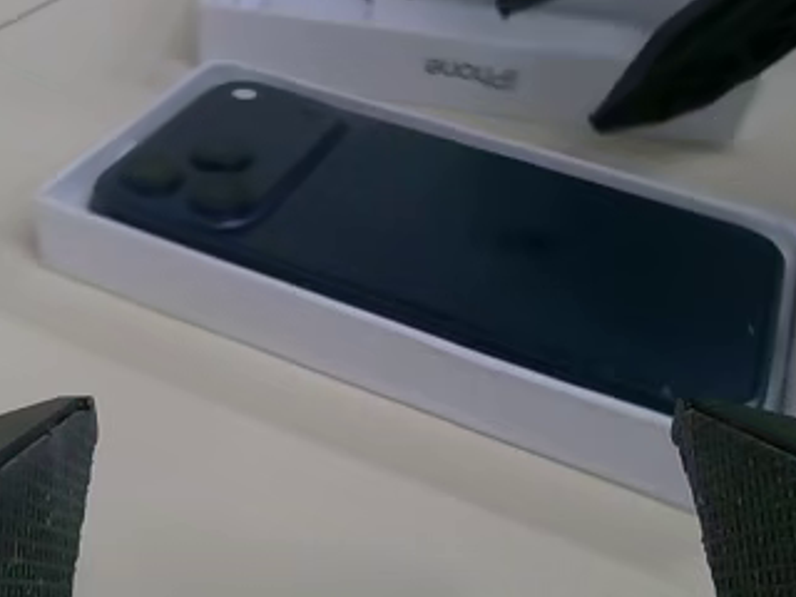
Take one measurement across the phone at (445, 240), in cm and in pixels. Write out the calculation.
True span ~ 15.5 cm
Opposite edges: (139, 147), (776, 341)
Apparent span = sqrt((776 - 139)**2 + (341 - 147)**2) = 666 px
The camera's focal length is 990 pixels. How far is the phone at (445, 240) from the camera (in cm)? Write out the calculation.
Distance from the camera = focal length * true span / apparent span = 990 * 15.5 / 666 = 23.0 cm
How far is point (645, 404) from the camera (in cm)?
19.3
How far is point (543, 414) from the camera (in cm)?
19.7
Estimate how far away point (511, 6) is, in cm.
32.9
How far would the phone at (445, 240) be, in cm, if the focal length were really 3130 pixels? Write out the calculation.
Distance from the camera = focal length * true span / apparent span = 3130 * 15.5 / 666 = 72.8 cm
